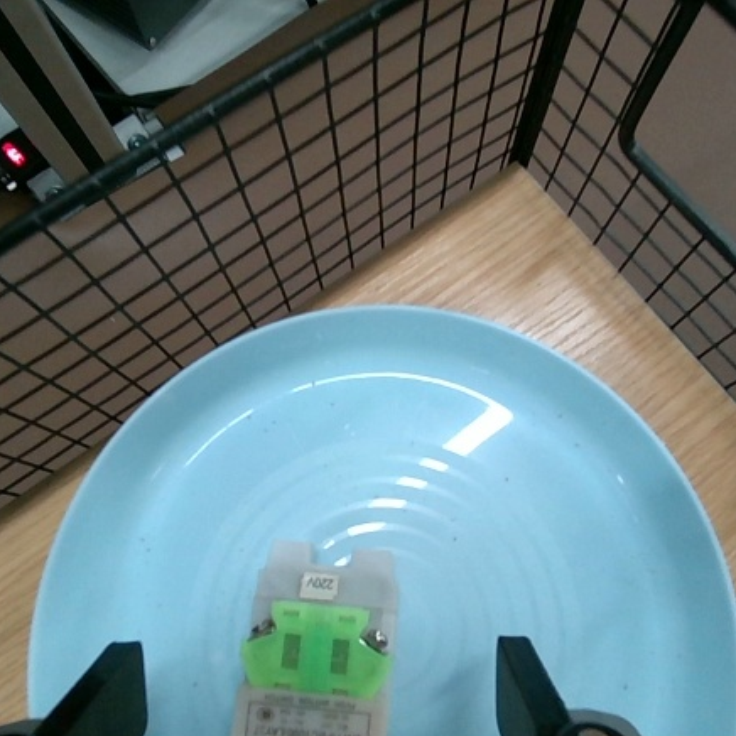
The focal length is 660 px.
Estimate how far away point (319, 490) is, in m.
0.198
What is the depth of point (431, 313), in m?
0.193
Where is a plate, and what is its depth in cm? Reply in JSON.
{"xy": [429, 436], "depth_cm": 20.1}
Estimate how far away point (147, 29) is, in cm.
42.8
